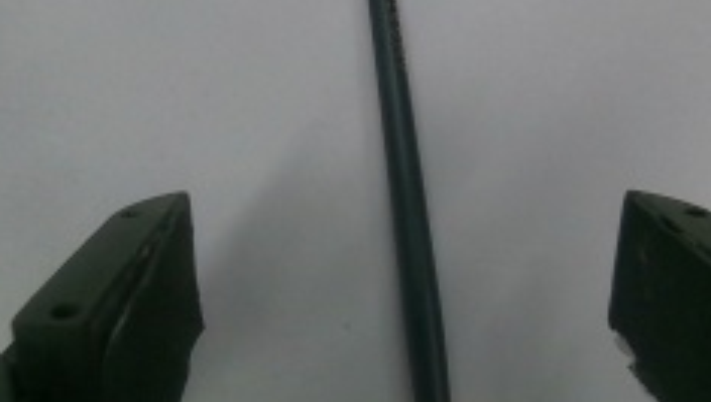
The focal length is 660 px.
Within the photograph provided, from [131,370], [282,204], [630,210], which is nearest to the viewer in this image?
[131,370]

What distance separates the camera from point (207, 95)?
0.451 feet

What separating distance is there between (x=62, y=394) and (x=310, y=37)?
0.096 metres

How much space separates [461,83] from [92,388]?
0.105 meters

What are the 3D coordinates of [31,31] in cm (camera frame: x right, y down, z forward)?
(-6.6, -3.5, 13.3)

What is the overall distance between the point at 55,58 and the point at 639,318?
119 millimetres

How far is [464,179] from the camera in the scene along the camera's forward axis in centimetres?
14.6

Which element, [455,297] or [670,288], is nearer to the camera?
[670,288]

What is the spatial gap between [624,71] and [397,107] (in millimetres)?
54

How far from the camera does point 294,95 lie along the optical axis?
0.140 meters

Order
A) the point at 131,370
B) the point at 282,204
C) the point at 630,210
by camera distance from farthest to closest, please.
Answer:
the point at 282,204, the point at 630,210, the point at 131,370

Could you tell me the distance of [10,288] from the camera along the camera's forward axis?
132 millimetres

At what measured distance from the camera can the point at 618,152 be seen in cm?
15.1

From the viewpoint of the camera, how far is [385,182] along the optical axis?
143mm

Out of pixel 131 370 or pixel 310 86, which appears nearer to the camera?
pixel 131 370

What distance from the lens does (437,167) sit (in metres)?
0.145

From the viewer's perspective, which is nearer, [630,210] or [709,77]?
[630,210]

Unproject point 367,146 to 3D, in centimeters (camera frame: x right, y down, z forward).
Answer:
(0.3, -1.2, 14.2)

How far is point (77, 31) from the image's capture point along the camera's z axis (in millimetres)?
134

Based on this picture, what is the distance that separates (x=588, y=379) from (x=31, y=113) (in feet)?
0.439

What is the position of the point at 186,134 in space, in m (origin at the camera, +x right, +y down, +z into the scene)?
(-0.036, -0.014, 0.137)

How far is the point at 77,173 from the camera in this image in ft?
0.439

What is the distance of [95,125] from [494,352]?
0.099 metres
